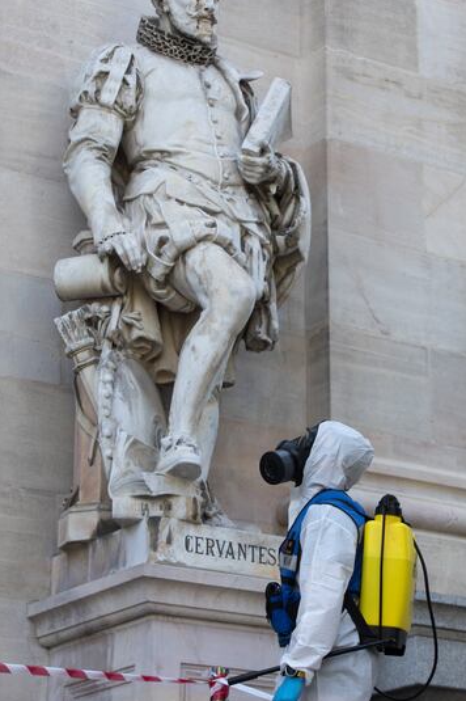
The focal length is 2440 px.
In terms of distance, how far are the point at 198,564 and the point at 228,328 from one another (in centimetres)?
144

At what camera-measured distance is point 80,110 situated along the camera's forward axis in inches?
561

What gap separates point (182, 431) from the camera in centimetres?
1332

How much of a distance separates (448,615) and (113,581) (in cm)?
178

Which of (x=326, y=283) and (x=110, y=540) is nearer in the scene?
(x=110, y=540)

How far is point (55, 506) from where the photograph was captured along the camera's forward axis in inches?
559

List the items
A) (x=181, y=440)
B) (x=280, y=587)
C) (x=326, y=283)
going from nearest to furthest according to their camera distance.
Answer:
(x=280, y=587), (x=181, y=440), (x=326, y=283)

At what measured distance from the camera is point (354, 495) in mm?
14995

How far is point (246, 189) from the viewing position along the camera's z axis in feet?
47.5

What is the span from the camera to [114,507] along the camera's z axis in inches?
518

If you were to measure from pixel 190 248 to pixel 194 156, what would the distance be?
0.76m

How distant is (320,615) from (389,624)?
35cm

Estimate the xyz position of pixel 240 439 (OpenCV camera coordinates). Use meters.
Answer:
(0.04, 0.55, 15.16)

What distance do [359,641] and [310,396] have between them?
194 inches

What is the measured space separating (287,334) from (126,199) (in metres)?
1.96

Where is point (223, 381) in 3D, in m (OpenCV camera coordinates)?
(-0.06, 0.18, 14.28)

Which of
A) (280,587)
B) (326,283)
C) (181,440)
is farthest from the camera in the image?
(326,283)

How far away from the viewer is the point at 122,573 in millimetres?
12848

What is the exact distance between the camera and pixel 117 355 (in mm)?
13856

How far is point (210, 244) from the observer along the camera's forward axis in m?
13.8

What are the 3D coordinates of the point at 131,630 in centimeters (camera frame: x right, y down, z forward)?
(-53, 148, 1288)

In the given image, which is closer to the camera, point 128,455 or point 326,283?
point 128,455

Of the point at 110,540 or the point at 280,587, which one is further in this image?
the point at 110,540
